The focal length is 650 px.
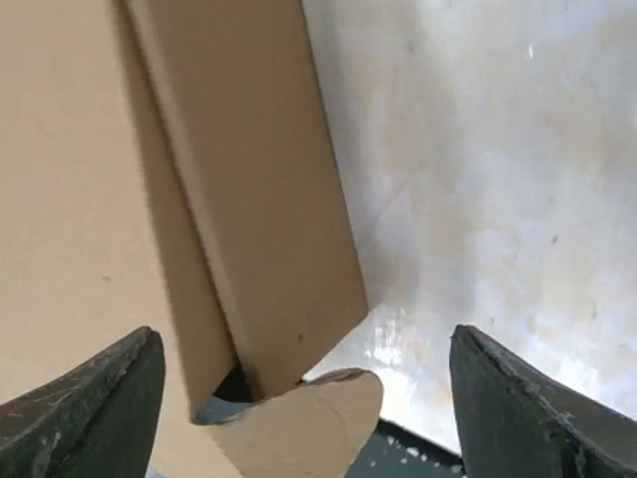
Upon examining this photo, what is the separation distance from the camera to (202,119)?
0.590 ft

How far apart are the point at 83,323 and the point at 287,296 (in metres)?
0.069

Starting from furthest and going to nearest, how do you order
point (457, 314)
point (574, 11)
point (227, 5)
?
1. point (457, 314)
2. point (227, 5)
3. point (574, 11)

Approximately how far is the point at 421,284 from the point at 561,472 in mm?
150

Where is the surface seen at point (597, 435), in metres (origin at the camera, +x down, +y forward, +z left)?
(0.026, 0.085, -0.037)

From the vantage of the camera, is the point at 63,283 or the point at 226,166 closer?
the point at 226,166

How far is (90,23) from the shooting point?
0.550 feet

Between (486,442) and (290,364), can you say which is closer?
(486,442)

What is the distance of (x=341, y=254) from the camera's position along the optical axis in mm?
234

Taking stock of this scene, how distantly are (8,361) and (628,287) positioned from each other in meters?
0.233

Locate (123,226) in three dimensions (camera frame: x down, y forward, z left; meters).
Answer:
(-0.004, 0.184, 0.055)

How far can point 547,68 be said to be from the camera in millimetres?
173

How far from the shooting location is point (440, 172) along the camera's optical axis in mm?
207

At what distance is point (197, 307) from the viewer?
18.9cm

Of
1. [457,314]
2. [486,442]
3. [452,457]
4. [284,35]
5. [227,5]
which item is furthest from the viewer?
[452,457]

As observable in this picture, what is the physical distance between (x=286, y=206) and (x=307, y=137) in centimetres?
2.5

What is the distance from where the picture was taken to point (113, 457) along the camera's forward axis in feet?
0.361

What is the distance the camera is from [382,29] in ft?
0.649

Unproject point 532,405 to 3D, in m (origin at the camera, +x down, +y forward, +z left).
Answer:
(0.025, 0.098, -0.032)

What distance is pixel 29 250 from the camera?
0.733 feet

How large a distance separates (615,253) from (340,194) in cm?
9.4

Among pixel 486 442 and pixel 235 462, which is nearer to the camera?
pixel 486 442

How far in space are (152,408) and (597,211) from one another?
129 mm
